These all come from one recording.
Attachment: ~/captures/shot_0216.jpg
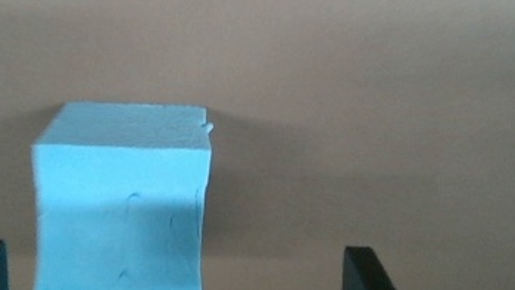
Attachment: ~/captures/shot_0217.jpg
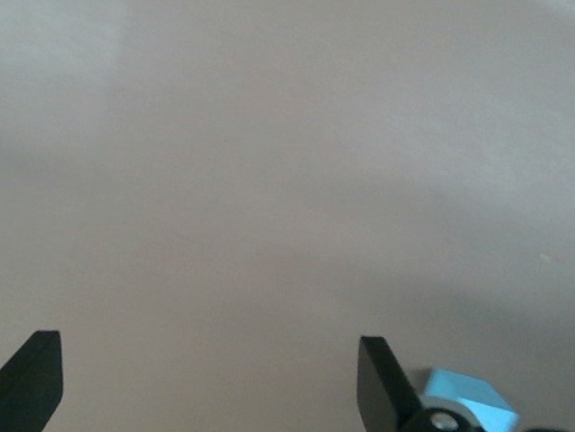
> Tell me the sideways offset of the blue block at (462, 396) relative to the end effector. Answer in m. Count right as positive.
0.230
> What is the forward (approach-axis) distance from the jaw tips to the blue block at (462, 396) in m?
0.321
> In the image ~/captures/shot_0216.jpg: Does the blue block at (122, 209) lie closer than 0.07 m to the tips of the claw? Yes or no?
Yes
